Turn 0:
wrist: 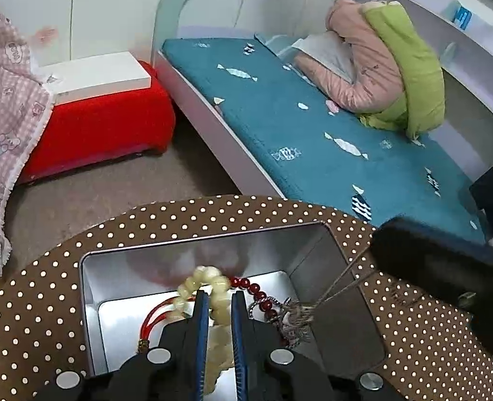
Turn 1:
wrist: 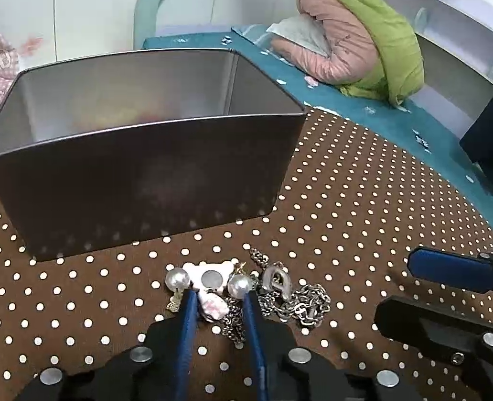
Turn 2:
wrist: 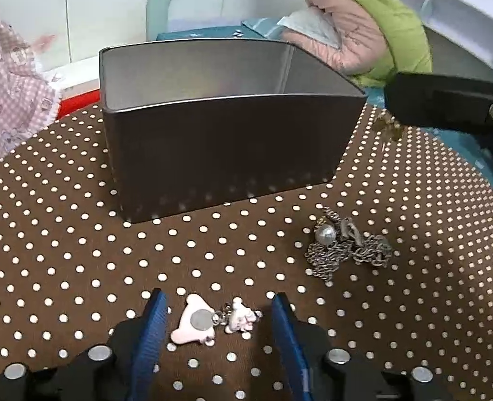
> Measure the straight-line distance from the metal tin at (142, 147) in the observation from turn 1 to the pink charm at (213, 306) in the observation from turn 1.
about 2.8 in
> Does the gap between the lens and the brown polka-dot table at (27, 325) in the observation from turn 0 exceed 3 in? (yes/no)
yes
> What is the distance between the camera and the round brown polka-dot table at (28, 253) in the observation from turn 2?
about 4.9 in
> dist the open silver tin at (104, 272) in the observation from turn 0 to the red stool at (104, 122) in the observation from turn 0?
about 39.3 in
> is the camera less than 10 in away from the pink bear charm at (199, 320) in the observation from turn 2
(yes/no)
yes
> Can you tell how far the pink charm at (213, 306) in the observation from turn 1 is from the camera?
about 4.6 in
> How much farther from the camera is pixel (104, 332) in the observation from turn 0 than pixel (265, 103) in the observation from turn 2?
1.0 in
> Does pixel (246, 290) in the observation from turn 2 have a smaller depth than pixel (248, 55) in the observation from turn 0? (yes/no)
yes
